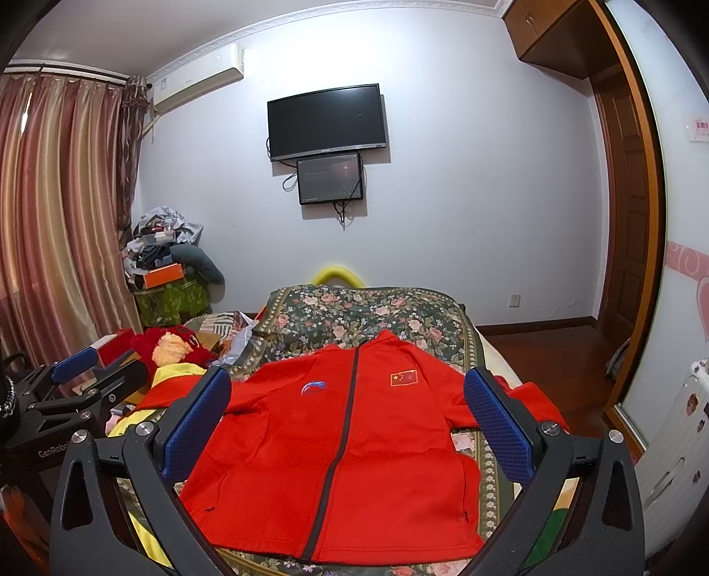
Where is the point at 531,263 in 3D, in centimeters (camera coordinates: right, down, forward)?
(130.2, -20.6, 158.7)

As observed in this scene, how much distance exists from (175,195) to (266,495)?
218.6cm

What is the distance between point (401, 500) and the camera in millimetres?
252

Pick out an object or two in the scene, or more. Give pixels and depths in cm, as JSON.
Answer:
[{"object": "jacket", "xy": [333, 452], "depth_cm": 38.9}]

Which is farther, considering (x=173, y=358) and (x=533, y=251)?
(x=533, y=251)

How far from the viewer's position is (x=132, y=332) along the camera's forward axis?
1.068 m

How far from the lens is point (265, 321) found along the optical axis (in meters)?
0.893

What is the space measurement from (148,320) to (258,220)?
3.515 ft

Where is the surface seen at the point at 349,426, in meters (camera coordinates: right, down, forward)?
(0.006, 0.242, 0.451)

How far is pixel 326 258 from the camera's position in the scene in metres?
1.774

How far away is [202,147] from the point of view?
5.278ft

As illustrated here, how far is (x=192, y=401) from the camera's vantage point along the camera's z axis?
0.083 metres

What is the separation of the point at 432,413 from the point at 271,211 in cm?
161.7

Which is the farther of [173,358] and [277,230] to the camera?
[277,230]

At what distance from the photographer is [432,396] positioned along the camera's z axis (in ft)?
1.639

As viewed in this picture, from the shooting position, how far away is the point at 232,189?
169.3 cm

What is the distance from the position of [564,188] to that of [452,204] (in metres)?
0.925
